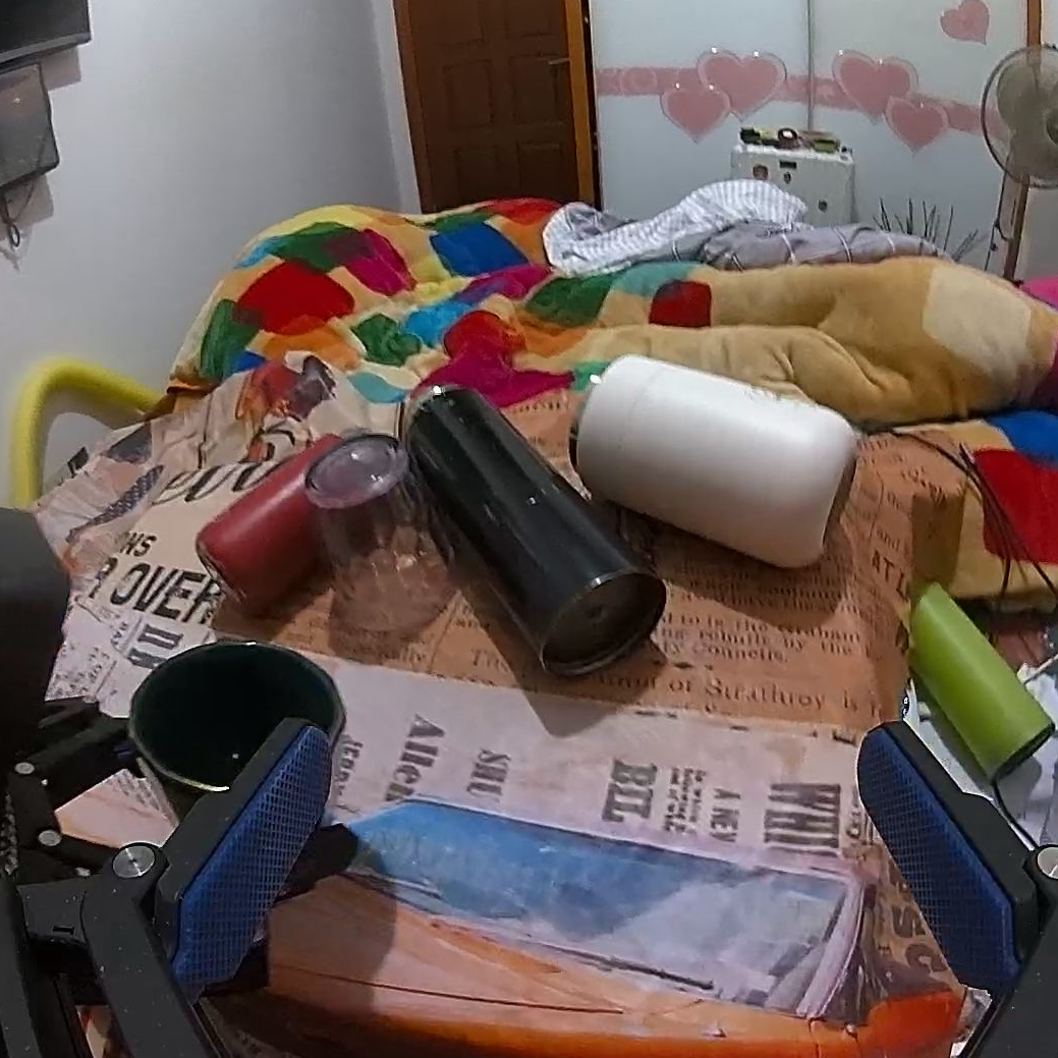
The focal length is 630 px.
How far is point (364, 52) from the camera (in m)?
1.940
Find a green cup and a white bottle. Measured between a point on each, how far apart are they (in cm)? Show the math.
Green cup: at (203, 708), depth: about 19.3 cm
White bottle: at (723, 460), depth: about 28.9 cm
Difference in the image plane: about 22.6 cm
Depth difference = 28.9 - 19.3 = 9.6 cm
Distance = sqrt(difference in the image plane^2 + depth difference^2) = sqrt(22.6^2 + 9.6^2) = 24.6 cm
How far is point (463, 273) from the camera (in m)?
0.952
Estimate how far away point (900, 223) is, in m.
1.722
